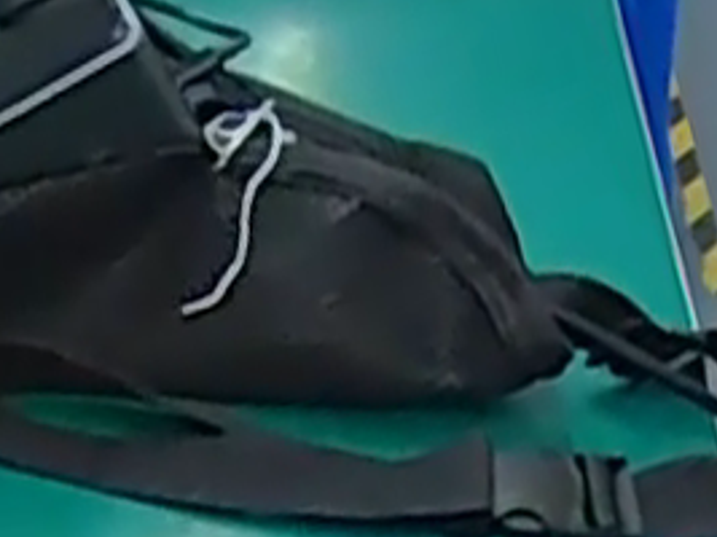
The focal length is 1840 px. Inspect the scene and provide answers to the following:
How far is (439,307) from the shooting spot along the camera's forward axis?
56.8 centimetres

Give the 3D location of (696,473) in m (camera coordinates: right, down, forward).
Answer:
(0.101, 0.061, 0.557)

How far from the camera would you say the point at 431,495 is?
0.530m

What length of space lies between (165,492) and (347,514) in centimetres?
5.2

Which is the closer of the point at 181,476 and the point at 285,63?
the point at 181,476

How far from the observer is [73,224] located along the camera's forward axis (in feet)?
1.824

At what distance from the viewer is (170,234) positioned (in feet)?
1.855

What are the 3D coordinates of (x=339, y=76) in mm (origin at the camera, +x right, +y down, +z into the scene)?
(-11, -108, 1028)

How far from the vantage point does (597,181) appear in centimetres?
124.2

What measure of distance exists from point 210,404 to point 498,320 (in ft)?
0.300

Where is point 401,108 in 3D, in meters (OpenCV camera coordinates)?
(0.025, -0.094, 1.081)

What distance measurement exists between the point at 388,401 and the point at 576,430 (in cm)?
6.1

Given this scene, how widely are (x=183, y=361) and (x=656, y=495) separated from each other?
14.7cm

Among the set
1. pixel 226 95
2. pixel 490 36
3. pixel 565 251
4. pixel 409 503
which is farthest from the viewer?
pixel 565 251

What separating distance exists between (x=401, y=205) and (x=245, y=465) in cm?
9.6

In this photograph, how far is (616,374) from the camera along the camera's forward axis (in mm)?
617

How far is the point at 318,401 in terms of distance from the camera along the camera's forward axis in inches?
22.56

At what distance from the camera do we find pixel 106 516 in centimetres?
52.0

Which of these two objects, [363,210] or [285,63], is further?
[285,63]

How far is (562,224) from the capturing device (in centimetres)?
125.3

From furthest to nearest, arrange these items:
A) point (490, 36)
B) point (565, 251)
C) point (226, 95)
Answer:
point (565, 251) > point (490, 36) > point (226, 95)

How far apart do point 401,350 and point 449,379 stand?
0.017 m

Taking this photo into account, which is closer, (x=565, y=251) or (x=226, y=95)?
(x=226, y=95)
